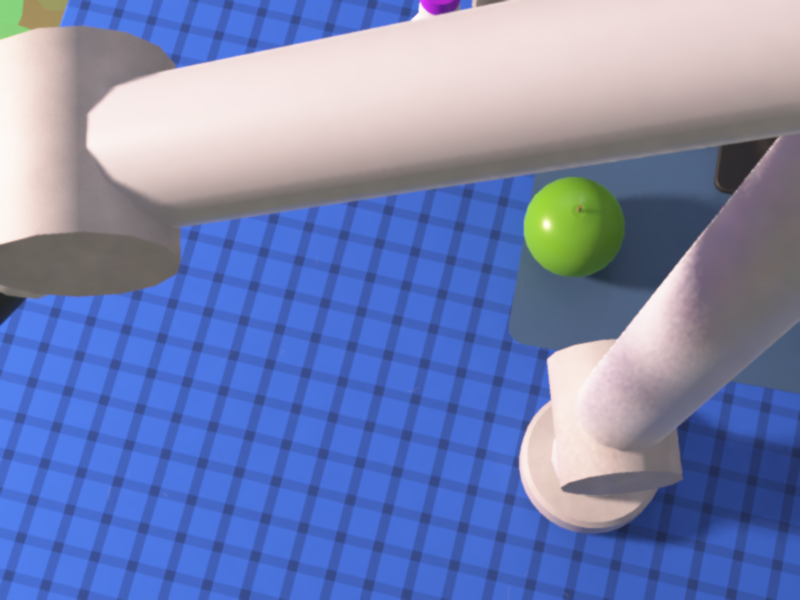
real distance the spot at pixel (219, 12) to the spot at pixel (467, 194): 0.28m
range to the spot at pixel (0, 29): 2.27m
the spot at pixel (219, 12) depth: 1.35m
